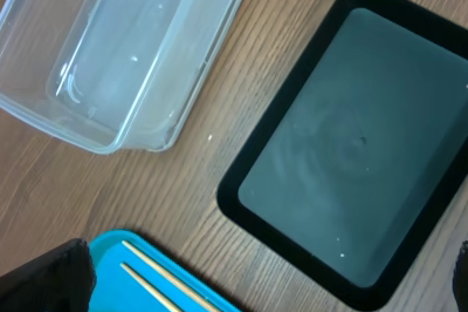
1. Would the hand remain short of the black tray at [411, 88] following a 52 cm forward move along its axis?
no
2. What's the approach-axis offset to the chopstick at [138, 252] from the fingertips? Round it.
25 cm
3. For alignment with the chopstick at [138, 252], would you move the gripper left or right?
left
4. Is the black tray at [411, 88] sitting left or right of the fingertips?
right
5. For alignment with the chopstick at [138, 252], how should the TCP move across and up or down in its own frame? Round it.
left by 15 cm, down by 23 cm
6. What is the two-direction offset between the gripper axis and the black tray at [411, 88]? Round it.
right by 14 cm, down by 6 cm
